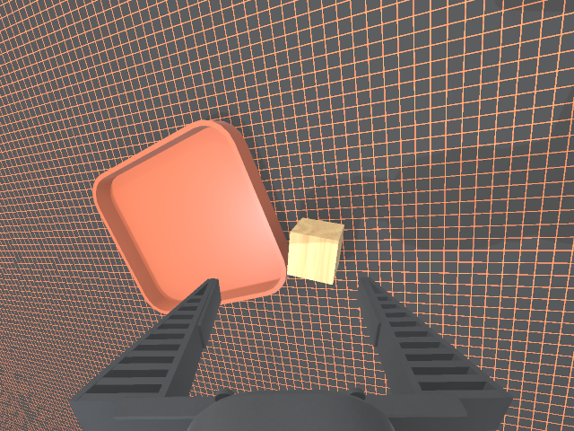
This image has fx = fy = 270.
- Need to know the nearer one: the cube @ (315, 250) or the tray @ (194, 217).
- The cube.
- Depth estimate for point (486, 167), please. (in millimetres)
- ~155mm.
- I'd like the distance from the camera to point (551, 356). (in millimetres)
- ~173mm.
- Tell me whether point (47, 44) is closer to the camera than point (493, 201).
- No.
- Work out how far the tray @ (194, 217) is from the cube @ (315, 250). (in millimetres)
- ~114mm.
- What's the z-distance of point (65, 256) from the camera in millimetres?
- ~302mm.
